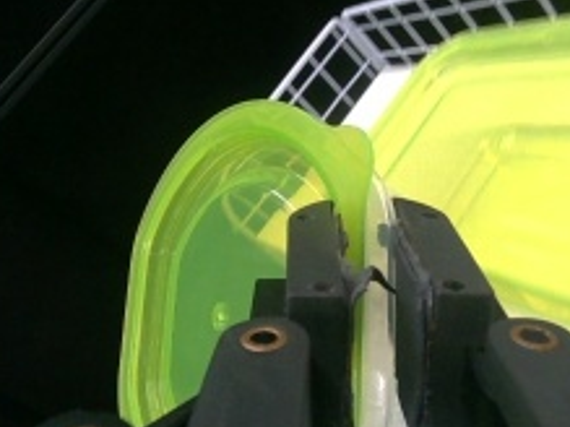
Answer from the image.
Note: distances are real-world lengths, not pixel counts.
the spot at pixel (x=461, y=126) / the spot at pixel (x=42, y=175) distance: 1.05 m
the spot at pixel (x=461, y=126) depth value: 0.23 m
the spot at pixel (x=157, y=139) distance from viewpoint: 1.24 m
